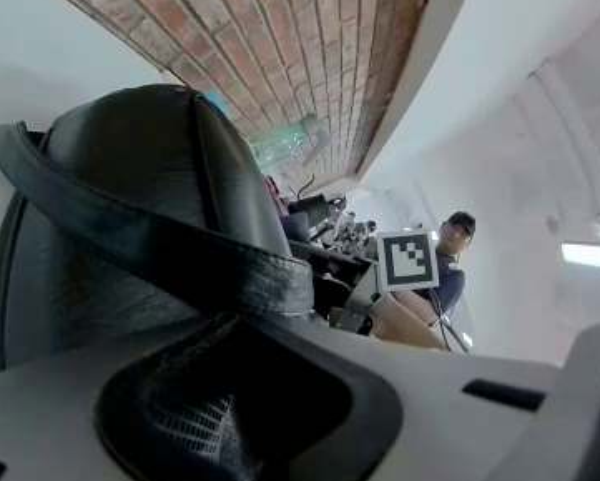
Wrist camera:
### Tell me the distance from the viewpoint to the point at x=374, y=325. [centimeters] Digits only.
30.9

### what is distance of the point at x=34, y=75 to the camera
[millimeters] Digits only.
117

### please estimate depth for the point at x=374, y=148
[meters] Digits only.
1.845

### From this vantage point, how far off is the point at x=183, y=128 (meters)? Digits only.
0.129

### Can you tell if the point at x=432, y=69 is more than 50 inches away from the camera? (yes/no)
no

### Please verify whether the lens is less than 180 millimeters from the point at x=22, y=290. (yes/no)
yes

